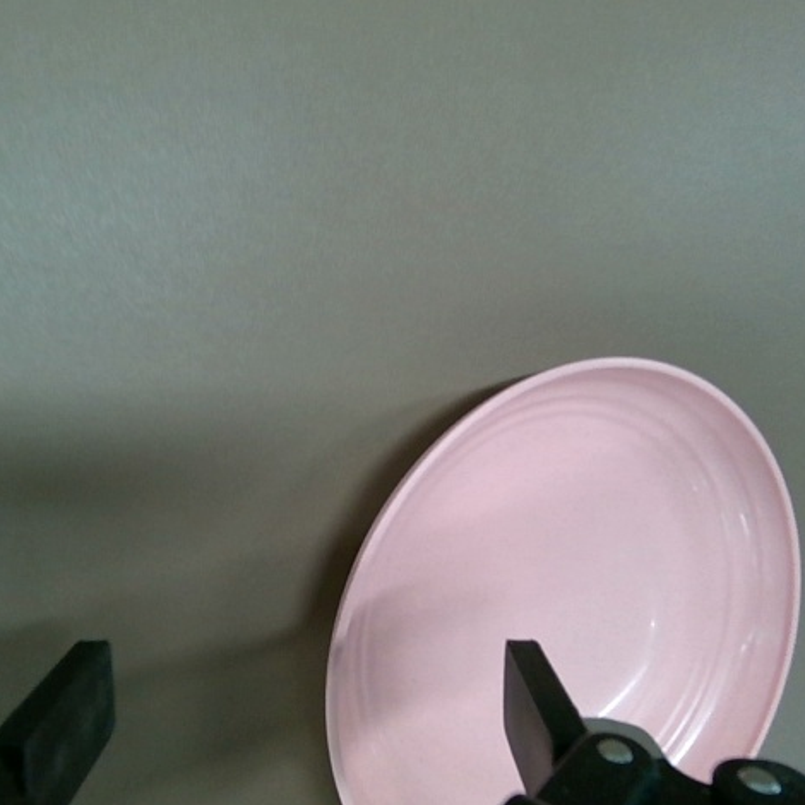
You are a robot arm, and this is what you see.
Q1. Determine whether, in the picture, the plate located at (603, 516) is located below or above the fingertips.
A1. above

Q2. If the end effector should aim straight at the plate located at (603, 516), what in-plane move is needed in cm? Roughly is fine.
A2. right: 10, up: 1

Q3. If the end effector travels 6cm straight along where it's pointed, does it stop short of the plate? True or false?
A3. true

